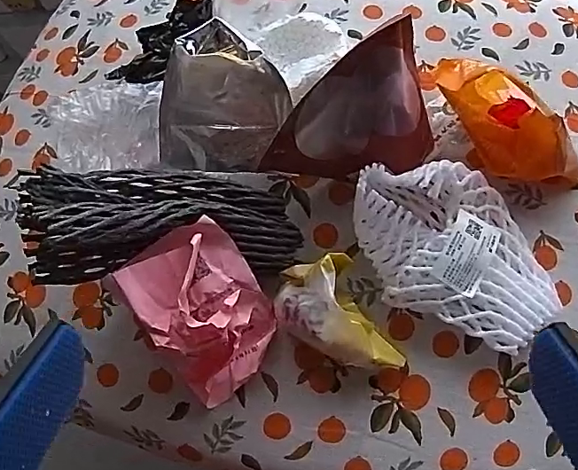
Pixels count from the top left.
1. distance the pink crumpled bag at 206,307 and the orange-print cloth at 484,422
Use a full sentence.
The distance separating the pink crumpled bag at 206,307 and the orange-print cloth at 484,422 is roughly 22.4 centimetres.
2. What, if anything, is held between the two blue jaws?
Nothing
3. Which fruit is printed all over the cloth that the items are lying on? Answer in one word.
Oranges
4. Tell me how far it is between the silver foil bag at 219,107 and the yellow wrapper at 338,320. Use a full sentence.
Measured in 3D, the distance from the silver foil bag at 219,107 to the yellow wrapper at 338,320 is 19.7 centimetres.
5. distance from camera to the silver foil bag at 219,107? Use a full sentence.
Seen from the camera, the silver foil bag at 219,107 lies at a depth of 43.4 centimetres.
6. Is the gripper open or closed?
The gripper is open.
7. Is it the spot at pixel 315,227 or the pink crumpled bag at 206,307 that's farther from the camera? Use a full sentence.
In terms of distance to the camera, between the spot at pixel 315,227 and the pink crumpled bag at 206,307 the larger belongs to the spot at pixel 315,227.
